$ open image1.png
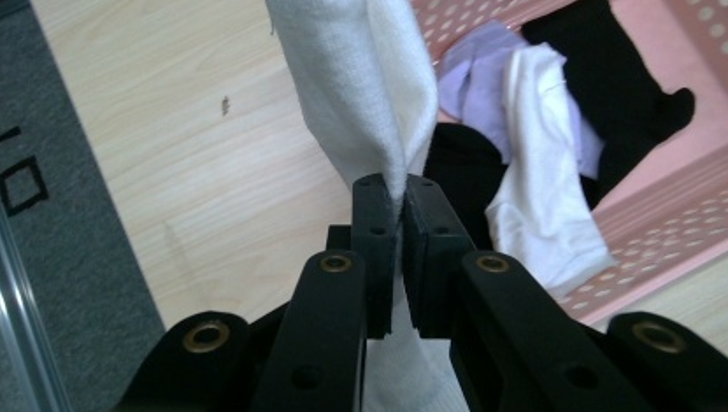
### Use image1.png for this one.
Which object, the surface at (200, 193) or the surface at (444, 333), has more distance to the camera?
The surface at (200, 193)

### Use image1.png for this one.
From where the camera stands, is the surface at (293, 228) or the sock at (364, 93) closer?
The sock at (364, 93)

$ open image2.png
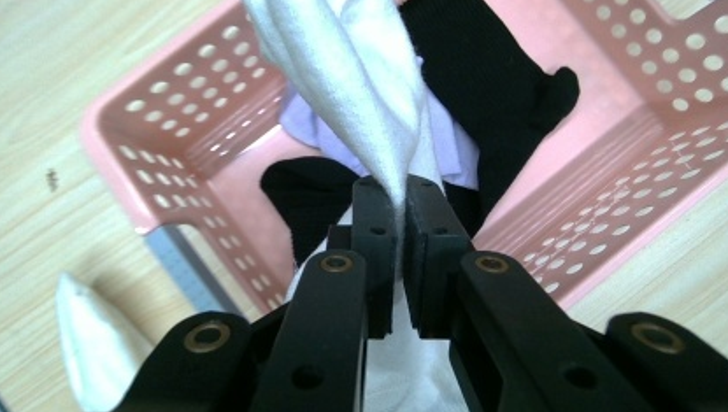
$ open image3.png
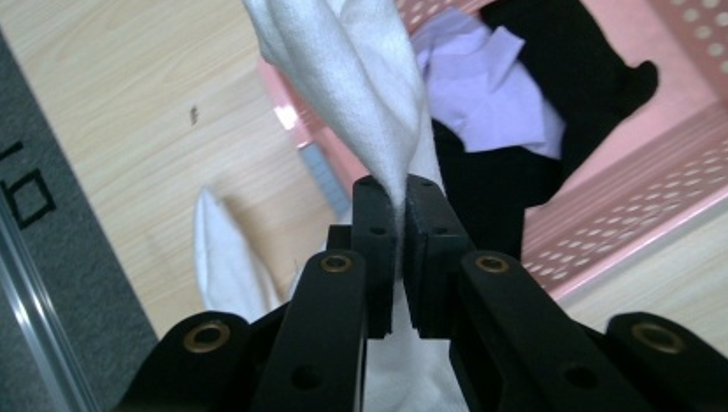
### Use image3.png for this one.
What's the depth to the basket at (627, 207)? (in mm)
256 mm

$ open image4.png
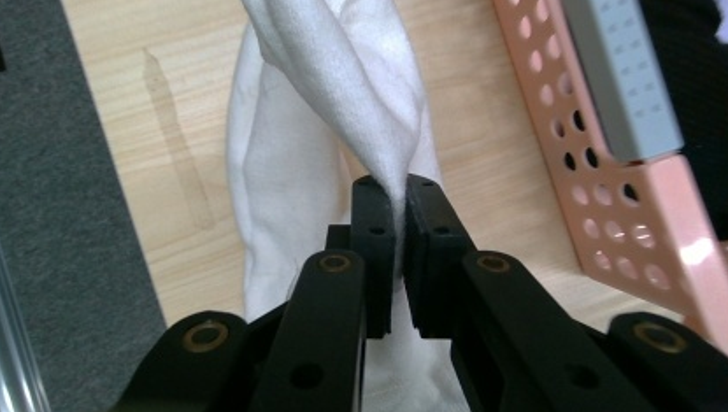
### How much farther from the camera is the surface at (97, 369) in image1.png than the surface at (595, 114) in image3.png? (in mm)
640 mm

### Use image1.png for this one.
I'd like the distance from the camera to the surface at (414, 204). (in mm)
99 mm

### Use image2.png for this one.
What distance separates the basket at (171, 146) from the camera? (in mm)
239 mm

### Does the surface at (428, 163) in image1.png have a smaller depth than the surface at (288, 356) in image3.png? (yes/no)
No

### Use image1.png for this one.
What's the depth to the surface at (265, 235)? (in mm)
293 mm

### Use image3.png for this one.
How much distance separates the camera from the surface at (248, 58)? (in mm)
312 mm

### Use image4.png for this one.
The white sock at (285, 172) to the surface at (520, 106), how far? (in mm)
116 mm

